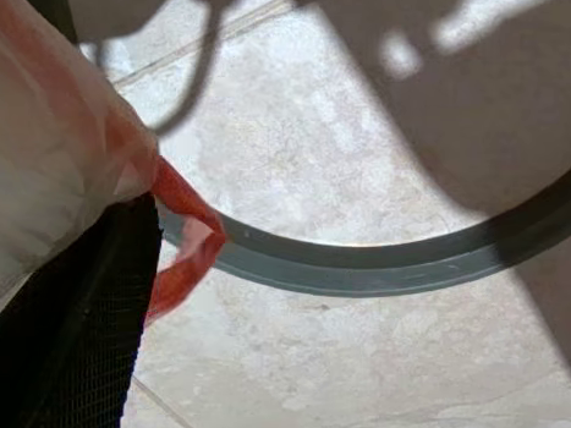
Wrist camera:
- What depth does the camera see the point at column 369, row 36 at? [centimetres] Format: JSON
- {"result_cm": 29.9}
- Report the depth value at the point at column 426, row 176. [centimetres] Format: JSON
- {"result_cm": 33.7}
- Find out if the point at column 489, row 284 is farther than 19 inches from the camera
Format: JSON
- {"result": false}
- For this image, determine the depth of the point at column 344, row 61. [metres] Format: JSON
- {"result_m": 0.305}
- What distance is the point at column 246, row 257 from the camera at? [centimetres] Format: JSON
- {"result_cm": 36.5}
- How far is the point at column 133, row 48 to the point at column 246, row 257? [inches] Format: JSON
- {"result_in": 4.3}
